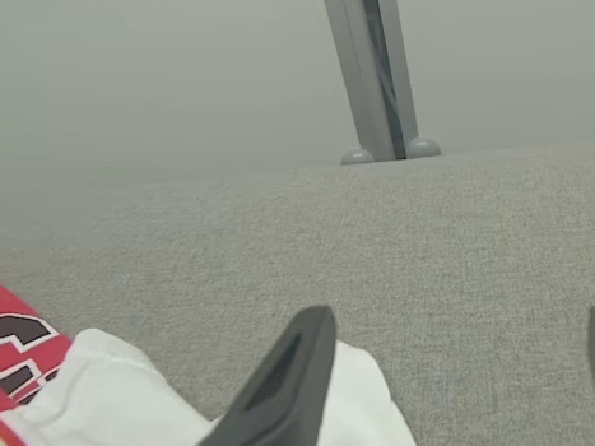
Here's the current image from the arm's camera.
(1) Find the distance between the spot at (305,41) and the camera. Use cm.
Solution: 66.5 centimetres
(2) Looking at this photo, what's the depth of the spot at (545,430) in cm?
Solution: 18.8 centimetres
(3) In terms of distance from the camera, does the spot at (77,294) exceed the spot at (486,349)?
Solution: Yes
